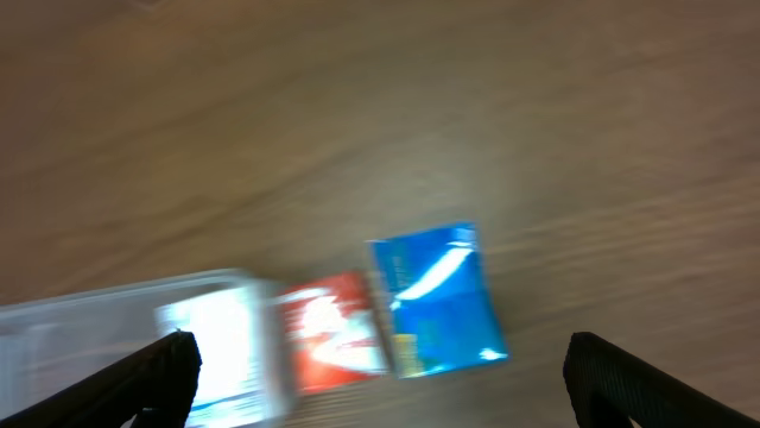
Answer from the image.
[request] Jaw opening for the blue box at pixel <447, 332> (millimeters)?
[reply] 78
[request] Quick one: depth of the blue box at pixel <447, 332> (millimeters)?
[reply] 303
